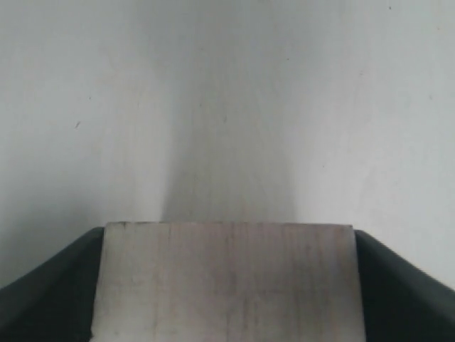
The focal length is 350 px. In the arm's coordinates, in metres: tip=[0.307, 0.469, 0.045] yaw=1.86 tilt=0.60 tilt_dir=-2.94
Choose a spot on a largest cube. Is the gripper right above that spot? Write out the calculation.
Largest cube: pixel (227, 285)
Spot straight below the gripper: (224, 250)
Error right in the picture ≈ -0.001 m
Error up in the picture ≈ -0.008 m
Picture right, in the arm's axes = (cos(yaw), sin(yaw)) = (cos(1.86), sin(1.86)) = (-0.285, 0.958)
Picture up, in the arm's axes = (-sin(yaw), cos(yaw)) = (-0.958, -0.285)
Move = error right × picture right + error up × picture up = -0.001 × (-0.285, 0.958) + (-0.008) × (-0.958, -0.285) = (0.008, 0.001) m
Goal = tip + move = (0.307, 0.469) + (0.008, 0.001) = (0.315, 0.470) m
Distance to move = √(0.008² + 0.001²) = 0.008 m
Lined up (within 0.02 m)? 0.008 < 0.02, so yes
